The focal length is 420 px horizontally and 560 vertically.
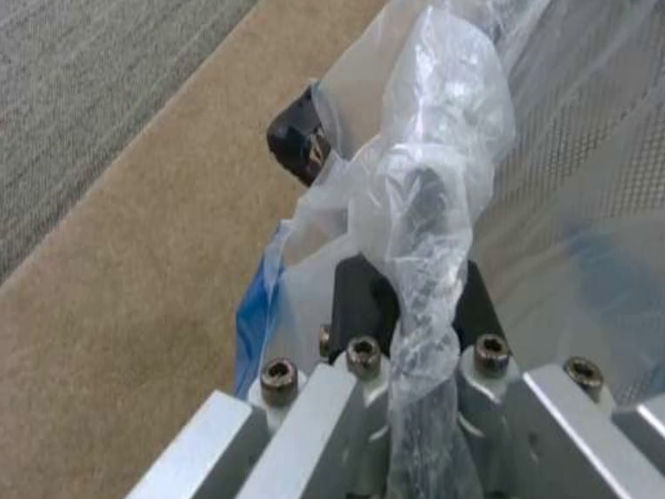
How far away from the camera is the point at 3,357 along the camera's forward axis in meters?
0.394

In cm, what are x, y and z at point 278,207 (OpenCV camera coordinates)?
(-5.7, -3.5, 48.3)

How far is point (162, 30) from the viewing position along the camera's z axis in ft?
2.040

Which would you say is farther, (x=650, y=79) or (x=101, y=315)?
(x=101, y=315)

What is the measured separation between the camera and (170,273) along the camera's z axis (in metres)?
0.441

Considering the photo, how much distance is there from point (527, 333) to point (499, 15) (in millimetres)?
149

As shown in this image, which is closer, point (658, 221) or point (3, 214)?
point (658, 221)

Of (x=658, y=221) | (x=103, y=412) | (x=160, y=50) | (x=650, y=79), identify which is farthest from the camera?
(x=160, y=50)

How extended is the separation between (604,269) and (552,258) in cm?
2.5

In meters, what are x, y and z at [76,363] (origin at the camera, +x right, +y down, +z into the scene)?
(-0.227, 0.077, 0.395)

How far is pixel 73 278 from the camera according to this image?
433 mm

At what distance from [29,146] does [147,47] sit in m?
0.177

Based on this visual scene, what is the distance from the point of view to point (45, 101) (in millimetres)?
549

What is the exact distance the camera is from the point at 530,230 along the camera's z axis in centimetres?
21.1

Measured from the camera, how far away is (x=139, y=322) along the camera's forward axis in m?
0.415

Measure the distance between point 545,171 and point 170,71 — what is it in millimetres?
520

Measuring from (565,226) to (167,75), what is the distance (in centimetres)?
52.4

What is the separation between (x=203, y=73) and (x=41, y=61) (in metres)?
0.207

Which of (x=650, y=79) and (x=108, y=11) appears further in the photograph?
(x=108, y=11)

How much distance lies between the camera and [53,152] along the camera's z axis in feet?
1.675

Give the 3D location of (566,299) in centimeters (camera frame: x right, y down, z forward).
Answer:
(12.6, 2.0, 21.8)

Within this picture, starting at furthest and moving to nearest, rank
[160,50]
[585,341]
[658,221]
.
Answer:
[160,50] → [585,341] → [658,221]

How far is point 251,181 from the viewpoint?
49.9cm
